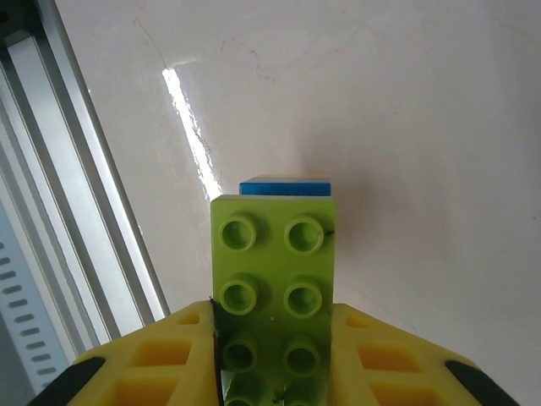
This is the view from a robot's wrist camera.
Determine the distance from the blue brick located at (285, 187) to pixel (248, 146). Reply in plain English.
About 82 mm apart.
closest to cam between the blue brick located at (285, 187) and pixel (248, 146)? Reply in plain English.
The blue brick located at (285, 187).
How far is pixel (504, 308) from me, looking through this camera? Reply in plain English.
Maybe 179 mm.
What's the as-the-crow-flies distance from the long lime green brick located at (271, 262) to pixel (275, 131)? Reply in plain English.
It comes to 117 mm.
